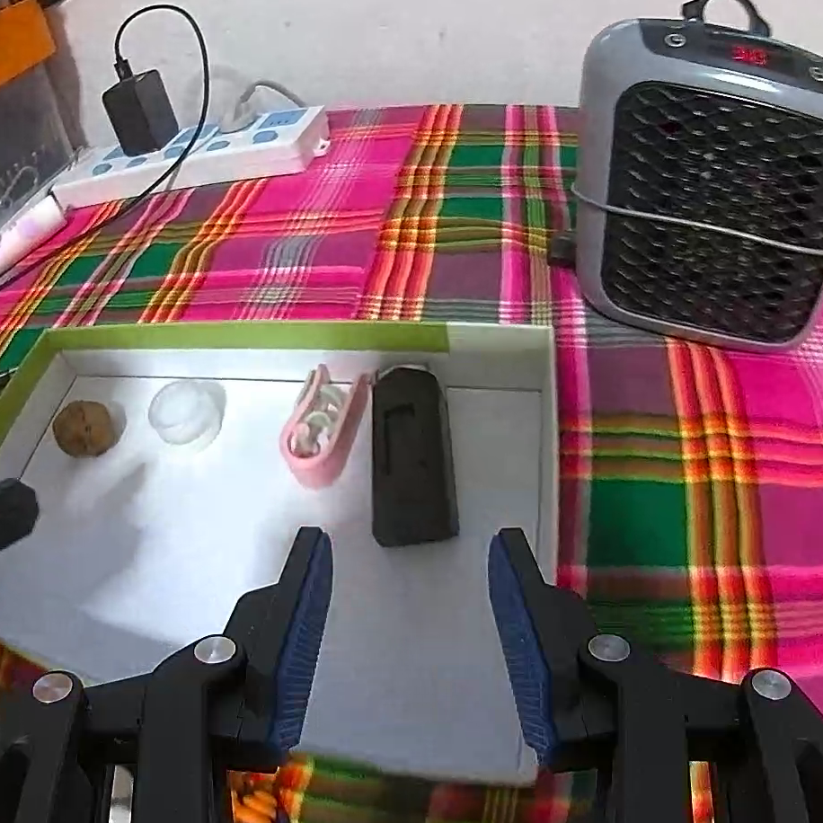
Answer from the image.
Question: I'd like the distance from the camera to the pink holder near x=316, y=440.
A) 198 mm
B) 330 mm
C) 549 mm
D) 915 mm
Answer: A

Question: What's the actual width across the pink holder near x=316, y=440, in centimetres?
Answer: 2.4 cm

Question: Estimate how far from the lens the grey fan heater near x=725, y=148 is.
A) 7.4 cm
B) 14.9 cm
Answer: B

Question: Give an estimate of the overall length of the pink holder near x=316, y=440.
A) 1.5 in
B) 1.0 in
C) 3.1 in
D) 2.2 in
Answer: A

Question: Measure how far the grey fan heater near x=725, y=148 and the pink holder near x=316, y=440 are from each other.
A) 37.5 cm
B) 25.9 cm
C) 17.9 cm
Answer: C

